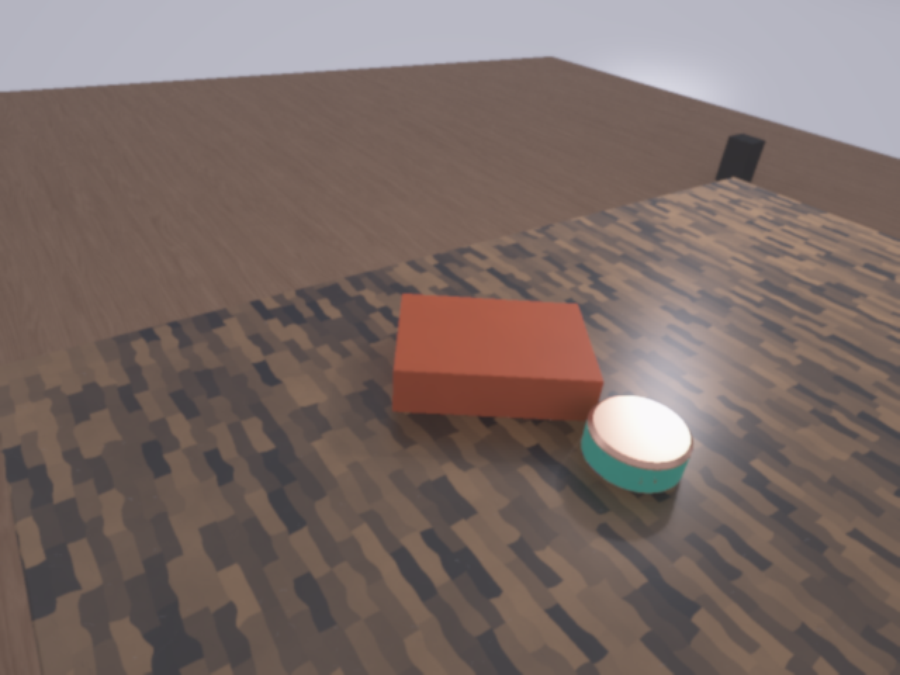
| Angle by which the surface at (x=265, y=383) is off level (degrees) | 0 |
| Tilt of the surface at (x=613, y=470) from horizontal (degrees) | 90 |
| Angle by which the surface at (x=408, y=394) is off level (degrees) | 90 |
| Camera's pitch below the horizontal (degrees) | 34 |
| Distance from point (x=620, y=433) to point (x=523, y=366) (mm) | 100 |
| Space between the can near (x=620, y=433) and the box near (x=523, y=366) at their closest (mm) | 6 |
